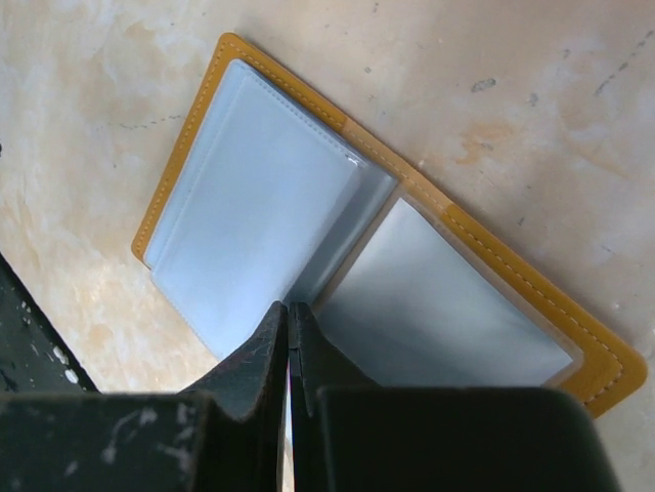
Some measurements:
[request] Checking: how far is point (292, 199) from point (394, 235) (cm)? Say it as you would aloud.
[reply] Three centimetres
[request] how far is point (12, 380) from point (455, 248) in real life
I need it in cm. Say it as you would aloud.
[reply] Thirty-one centimetres
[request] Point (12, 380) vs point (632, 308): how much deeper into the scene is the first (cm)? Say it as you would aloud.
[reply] Eighteen centimetres
